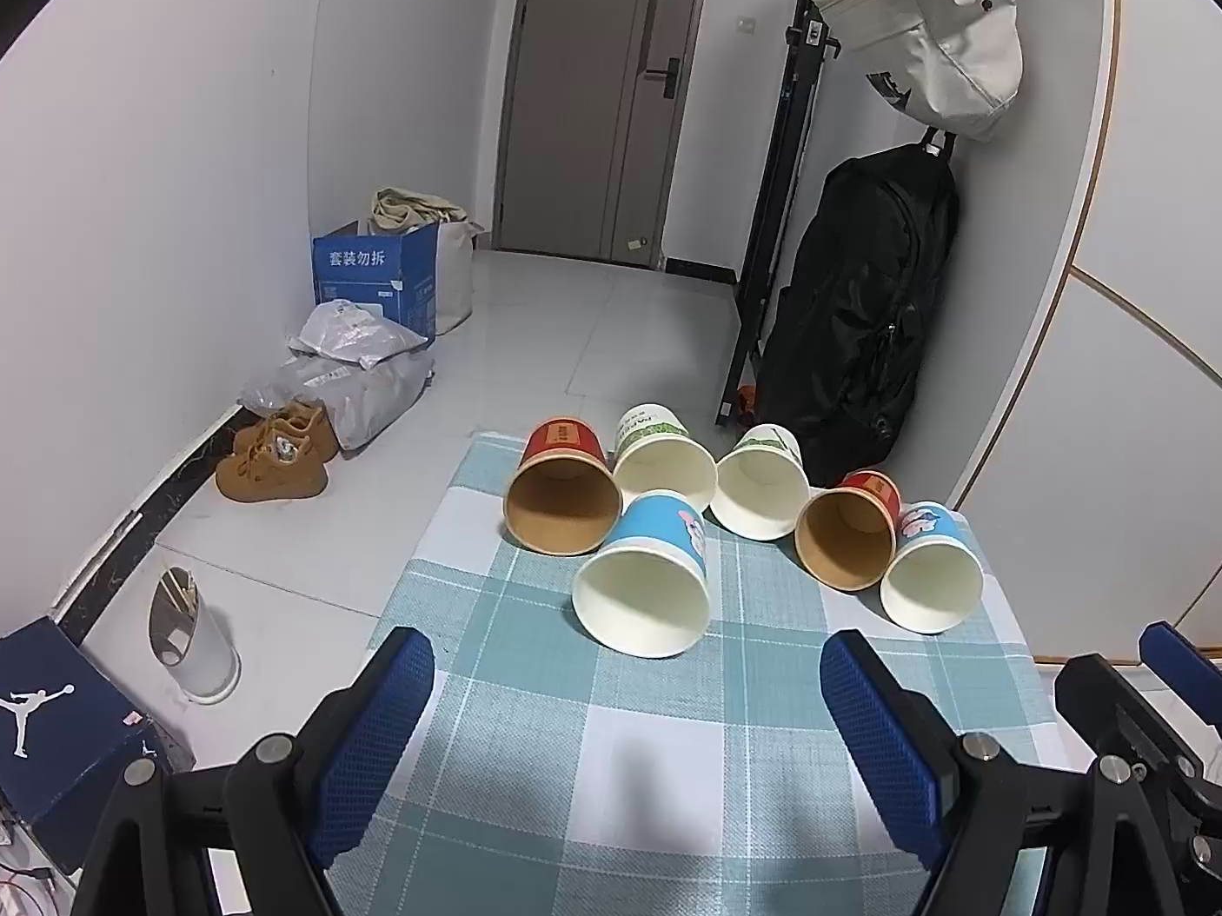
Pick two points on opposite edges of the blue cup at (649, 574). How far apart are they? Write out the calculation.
Physical size ≈ 6.9 cm
Edges: (572, 581), (707, 570)
Apparent size = √((707 - 572)² + (581 - 570)²) = 135 px
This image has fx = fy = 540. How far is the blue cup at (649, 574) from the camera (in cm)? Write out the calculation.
Depth = focal length × physical size / apparent size = 540 × 6.9 / 135 = 27.6 cm
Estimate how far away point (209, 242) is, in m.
0.77
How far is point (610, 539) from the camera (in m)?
0.28
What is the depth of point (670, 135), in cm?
209.9
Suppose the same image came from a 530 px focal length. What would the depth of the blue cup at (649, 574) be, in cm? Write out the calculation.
Depth = focal length × physical size / apparent size = 530 × 6.9 / 135 = 27.1 cm
